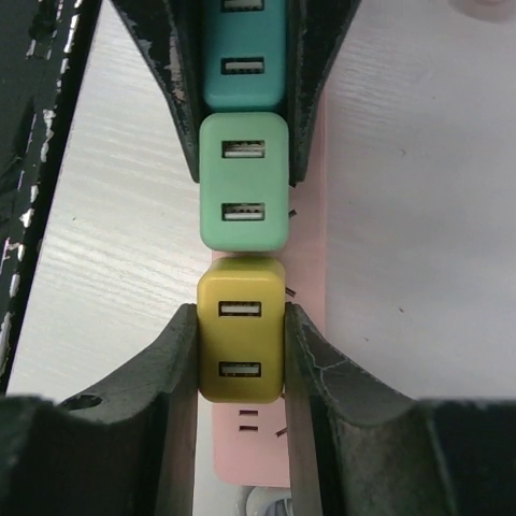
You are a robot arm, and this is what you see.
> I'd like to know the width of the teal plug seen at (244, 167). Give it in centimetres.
Around 2.5 cm.
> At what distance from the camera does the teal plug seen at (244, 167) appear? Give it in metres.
Around 0.132 m.
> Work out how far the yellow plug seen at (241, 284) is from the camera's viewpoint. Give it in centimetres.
Around 13.4 cm.
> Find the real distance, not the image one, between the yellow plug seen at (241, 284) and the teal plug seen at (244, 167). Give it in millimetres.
Around 33 mm.
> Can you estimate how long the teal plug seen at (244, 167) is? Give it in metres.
Around 0.039 m.
